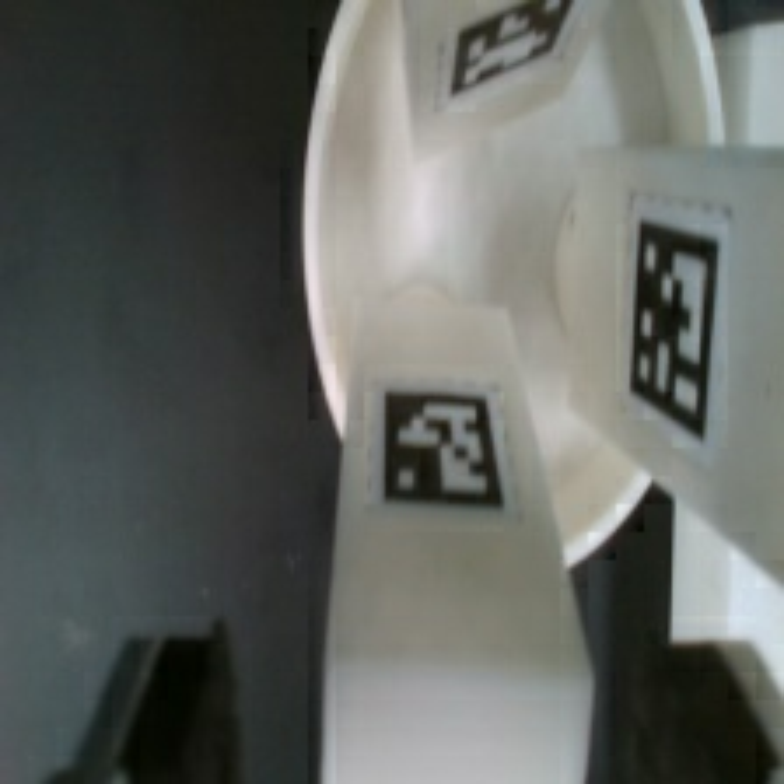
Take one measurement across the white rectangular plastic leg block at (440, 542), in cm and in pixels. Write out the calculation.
Physical span ≈ 3.5 cm
Endpoints: (341, 539), (558, 547)
Span in the image = √((558 - 341)² + (547 - 539)²) = 217 px
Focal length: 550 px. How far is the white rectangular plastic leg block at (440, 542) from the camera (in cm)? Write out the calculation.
Distance from the camera = focal length × physical span / span in the image = 550 × 3.5 / 217 = 8.9 cm
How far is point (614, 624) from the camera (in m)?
0.18
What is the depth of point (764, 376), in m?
0.09
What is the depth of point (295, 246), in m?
0.17
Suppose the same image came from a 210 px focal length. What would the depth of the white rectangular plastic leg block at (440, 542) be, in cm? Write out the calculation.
Distance from the camera = focal length × physical span / span in the image = 210 × 3.5 / 217 = 3.4 cm
